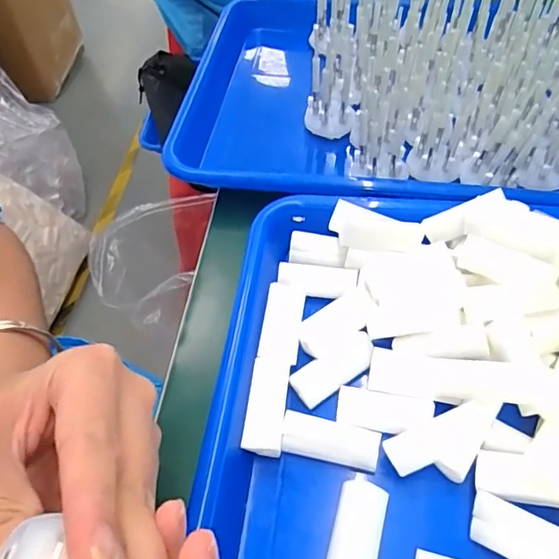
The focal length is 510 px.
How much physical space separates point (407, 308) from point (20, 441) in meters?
0.180

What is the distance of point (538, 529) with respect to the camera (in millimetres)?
193

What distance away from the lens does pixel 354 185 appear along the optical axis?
0.316m

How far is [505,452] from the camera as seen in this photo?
8.68 inches

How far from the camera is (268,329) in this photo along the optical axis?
0.269m

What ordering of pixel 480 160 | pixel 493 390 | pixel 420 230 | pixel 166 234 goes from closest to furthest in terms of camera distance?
pixel 493 390 → pixel 420 230 → pixel 480 160 → pixel 166 234

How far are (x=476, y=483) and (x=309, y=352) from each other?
0.324 feet

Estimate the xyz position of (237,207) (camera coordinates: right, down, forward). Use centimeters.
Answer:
(-2.9, -5.2, 36.6)

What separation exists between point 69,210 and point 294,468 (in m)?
1.220

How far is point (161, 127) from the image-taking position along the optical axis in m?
0.801

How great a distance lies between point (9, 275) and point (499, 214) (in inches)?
11.63

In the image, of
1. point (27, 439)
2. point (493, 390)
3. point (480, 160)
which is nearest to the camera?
point (27, 439)

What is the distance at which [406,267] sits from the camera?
272mm

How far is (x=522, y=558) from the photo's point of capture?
196mm

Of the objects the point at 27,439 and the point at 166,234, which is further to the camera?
the point at 166,234

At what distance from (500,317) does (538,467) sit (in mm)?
70

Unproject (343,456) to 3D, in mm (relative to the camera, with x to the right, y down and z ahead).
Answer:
(31, 82, 233)

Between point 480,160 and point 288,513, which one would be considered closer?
point 288,513

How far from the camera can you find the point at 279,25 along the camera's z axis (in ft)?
1.530

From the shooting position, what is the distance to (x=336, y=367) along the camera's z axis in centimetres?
25.8

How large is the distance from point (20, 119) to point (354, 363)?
1318 millimetres

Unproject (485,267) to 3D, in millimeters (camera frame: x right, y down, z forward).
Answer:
(106, -6, 254)

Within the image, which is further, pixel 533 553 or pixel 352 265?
pixel 352 265
